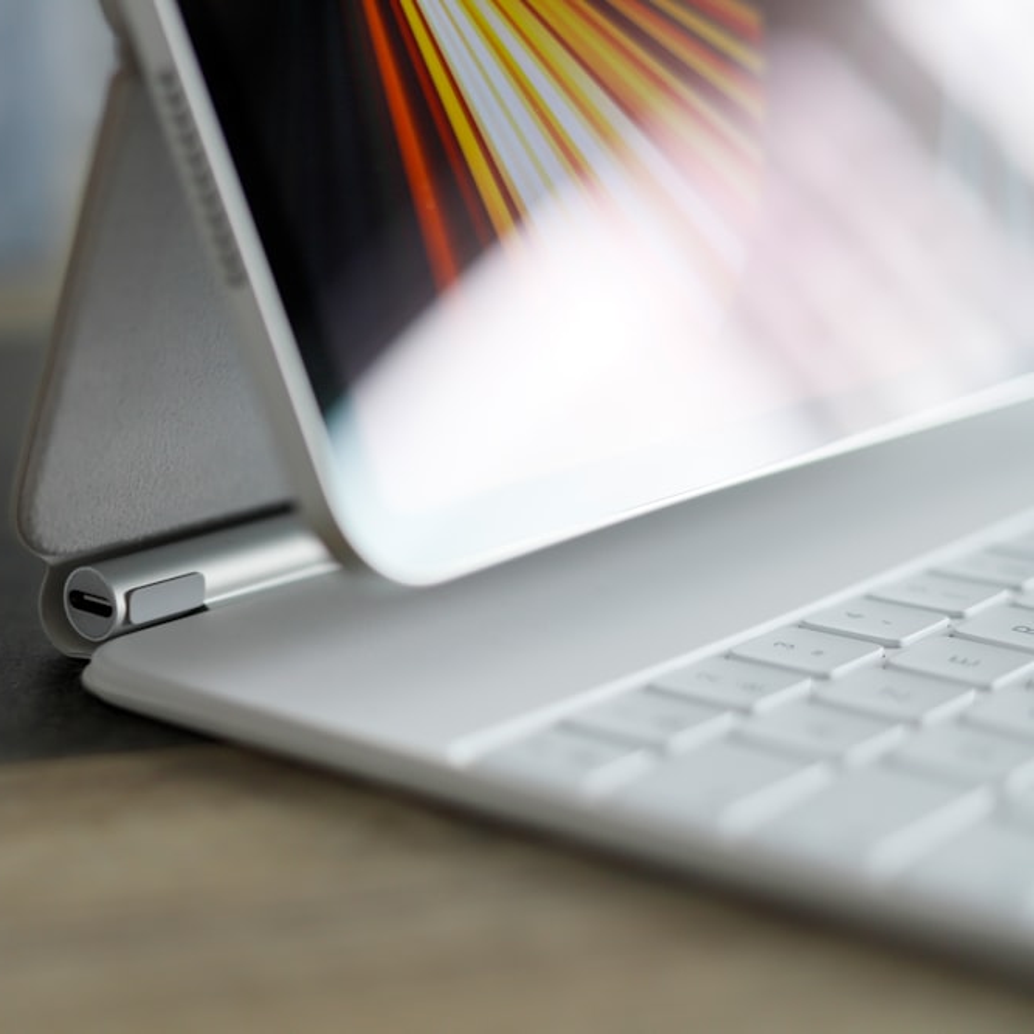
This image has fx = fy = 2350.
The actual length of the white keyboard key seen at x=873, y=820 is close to 3cm.
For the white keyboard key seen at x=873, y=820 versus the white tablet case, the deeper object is the white tablet case.
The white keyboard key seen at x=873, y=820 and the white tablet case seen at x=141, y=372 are 13cm apart.
